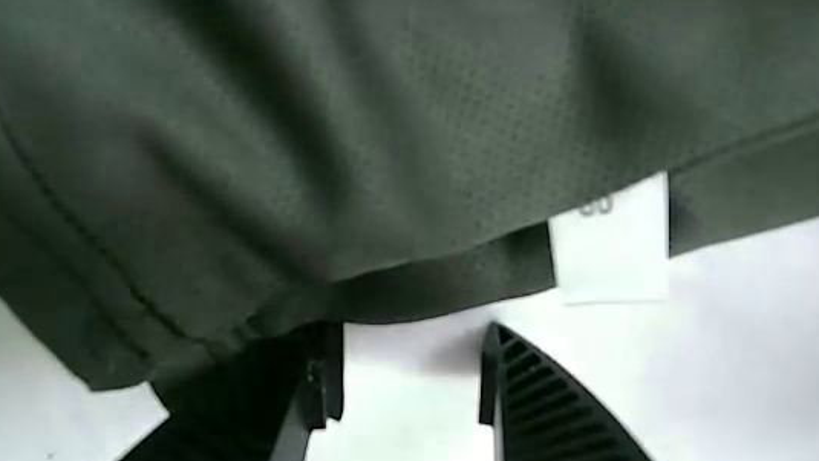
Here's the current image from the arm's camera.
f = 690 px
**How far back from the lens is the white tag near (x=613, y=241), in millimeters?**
Close to 107 mm.

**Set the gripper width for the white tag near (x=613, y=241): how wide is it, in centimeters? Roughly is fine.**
Best guess: 2 cm.

